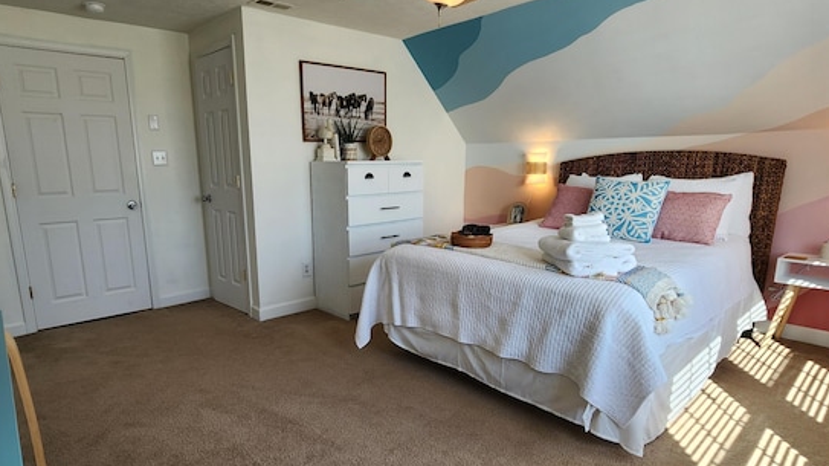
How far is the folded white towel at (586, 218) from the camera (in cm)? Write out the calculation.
Endpoints: (564, 221), (604, 218)
Real span ≈ 19.5 cm
Apparent span = √((604 - 564)² + (221 - 218)²) = 40 px
Focal length ≈ 490 px
Depth = focal length × real span / apparent span = 490 × 19.5 / 40 = 238.9 cm
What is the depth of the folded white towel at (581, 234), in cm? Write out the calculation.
Endpoints: (557, 235), (607, 232)
Real span ≈ 23.5 cm
Apparent span = √((607 - 557)² + (235 - 232)²) = 50 px
Depth = focal length × real span / apparent span = 490 × 23.5 / 50 = 230.3 cm
